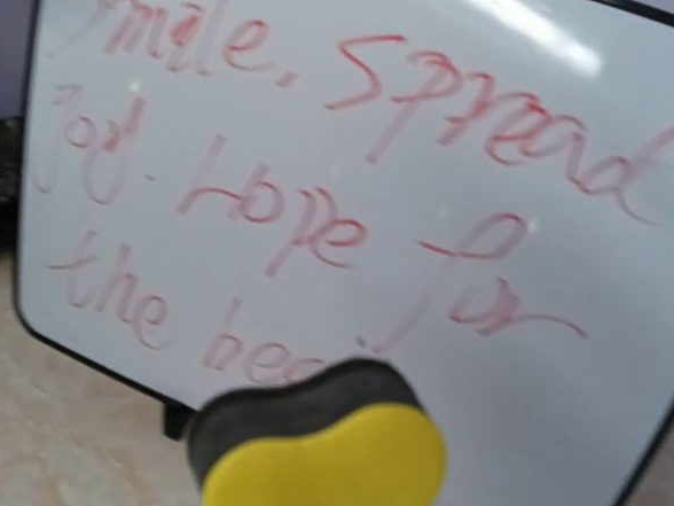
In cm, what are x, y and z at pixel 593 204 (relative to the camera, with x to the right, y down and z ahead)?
(12.0, -2.2, 26.2)

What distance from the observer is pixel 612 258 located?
0.266 metres

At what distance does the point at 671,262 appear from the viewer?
0.846 feet

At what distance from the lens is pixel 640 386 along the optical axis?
0.278 m

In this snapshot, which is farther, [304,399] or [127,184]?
[127,184]

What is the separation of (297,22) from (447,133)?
3.63 inches

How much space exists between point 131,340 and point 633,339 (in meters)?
0.296

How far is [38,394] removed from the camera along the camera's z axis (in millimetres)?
382

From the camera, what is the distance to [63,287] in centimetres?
37.0

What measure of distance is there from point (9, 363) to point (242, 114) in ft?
0.873

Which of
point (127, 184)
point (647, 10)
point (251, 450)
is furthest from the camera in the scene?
point (127, 184)

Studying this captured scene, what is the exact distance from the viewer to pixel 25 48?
61.0 centimetres

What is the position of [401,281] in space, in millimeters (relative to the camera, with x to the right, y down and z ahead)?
(33, 15, 301)

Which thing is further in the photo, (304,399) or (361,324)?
(361,324)

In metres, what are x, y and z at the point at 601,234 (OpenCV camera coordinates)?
(0.125, -0.009, 0.265)

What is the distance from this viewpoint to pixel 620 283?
26.8 cm

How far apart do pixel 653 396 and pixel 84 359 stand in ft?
1.171

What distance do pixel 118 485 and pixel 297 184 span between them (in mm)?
223

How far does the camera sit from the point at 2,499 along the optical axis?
32.6cm

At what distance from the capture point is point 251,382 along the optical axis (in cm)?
34.6

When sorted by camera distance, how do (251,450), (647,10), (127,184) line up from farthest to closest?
(127,184)
(647,10)
(251,450)

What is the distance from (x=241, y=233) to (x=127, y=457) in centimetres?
17.3

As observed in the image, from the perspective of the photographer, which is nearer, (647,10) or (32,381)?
(647,10)
